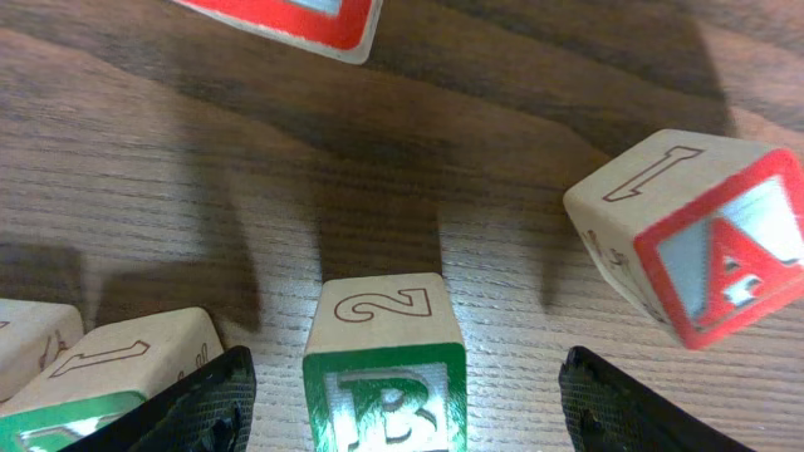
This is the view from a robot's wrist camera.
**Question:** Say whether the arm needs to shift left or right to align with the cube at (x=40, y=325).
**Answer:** left

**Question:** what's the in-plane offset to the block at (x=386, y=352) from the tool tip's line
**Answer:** left by 0.2 centimeters / up by 1.9 centimeters

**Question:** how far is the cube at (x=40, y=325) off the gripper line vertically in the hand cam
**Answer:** up by 1.2 centimeters

